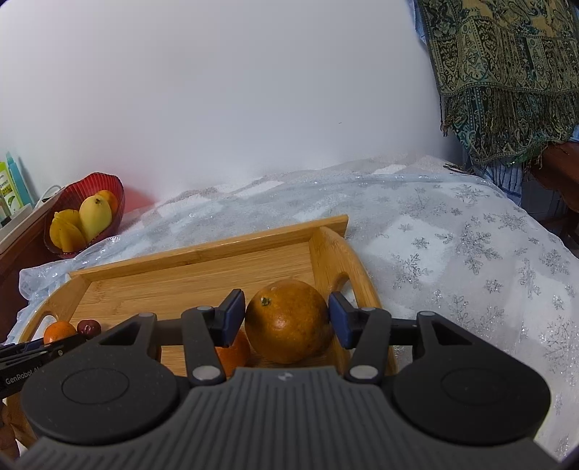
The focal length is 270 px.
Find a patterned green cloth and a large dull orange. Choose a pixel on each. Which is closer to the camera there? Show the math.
Patterned green cloth: pixel (493, 116), depth ≈ 34.1 cm
Large dull orange: pixel (288, 327), depth ≈ 11.9 cm
Compare the depths: 11.9 < 34.1
Closer to the camera: large dull orange
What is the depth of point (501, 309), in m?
0.156
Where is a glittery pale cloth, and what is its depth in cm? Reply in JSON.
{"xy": [443, 243], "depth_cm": 23.6}
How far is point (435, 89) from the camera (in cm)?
47.1
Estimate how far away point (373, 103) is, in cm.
49.7
